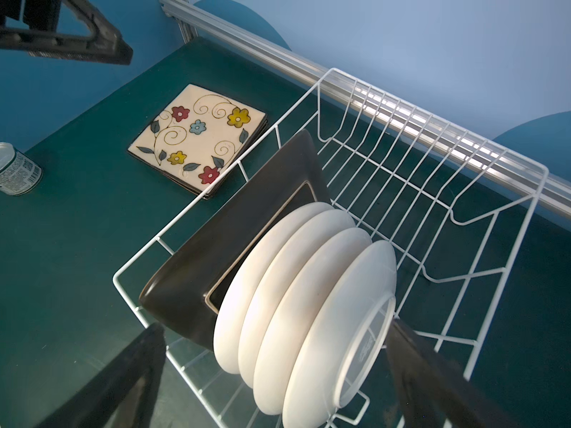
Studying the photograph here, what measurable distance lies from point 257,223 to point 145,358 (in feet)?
0.442

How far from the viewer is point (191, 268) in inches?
7.21

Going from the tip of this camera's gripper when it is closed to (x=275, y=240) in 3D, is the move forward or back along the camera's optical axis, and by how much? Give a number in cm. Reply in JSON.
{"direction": "forward", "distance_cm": 11.5}

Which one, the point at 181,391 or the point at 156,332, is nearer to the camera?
the point at 156,332

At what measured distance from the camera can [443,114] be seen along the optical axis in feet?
1.383

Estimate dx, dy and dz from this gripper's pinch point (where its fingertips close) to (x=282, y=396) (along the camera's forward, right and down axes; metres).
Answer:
(0.104, 0.004, 0.091)

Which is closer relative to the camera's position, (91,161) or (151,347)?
(151,347)

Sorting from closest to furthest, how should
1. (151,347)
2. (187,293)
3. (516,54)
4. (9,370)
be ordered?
(151,347), (187,293), (516,54), (9,370)

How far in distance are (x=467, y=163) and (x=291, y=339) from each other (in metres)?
0.378

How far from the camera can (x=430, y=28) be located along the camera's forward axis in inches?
13.59

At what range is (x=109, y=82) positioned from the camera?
0.577 meters

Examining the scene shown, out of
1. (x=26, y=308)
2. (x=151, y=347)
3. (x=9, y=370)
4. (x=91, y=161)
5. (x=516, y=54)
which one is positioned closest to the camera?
(x=151, y=347)

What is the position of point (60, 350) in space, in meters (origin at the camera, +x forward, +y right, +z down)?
(0.344, -0.327, 0.185)

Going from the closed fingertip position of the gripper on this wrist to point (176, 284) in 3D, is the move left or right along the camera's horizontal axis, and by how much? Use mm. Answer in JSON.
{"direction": "left", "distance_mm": 75}

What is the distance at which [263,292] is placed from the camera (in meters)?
0.201

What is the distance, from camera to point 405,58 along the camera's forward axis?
394 mm

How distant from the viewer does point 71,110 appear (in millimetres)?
547

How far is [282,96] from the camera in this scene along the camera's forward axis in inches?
21.17

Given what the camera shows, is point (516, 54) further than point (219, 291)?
Yes

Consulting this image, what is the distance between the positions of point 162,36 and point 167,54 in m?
0.042

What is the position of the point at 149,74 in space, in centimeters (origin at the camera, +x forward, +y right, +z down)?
(58.4, -35.8, -34.5)

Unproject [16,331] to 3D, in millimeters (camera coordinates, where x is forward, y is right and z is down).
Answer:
(353, -409, 167)

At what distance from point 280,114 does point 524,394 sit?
54.3cm

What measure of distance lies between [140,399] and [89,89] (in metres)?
0.737

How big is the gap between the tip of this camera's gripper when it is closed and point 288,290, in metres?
0.102

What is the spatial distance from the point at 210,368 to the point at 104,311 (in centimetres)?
18.8

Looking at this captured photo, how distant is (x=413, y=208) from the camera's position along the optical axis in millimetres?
422
